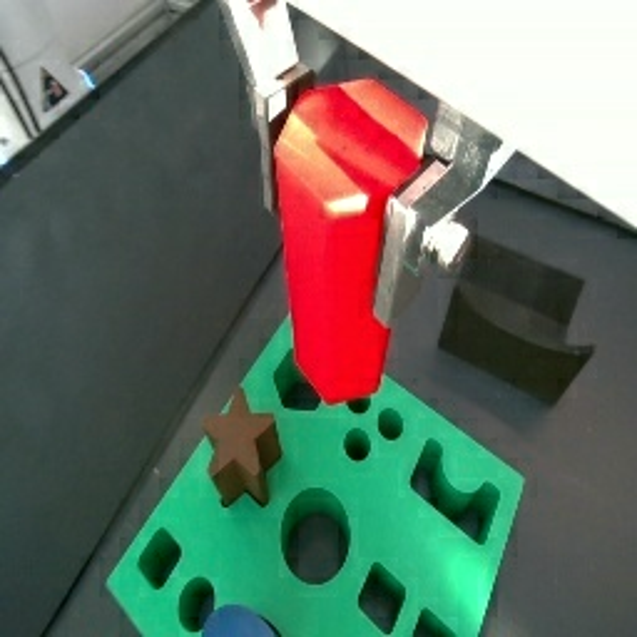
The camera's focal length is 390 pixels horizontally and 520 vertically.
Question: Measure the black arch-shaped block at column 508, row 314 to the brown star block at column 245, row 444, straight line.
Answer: about 12.3 inches

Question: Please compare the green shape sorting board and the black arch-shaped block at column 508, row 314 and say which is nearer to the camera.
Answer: the green shape sorting board

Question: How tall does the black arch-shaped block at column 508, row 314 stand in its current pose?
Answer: about 2.6 inches

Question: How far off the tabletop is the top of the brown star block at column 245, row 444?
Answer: about 4.0 inches

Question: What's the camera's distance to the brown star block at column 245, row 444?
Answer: about 10.7 inches

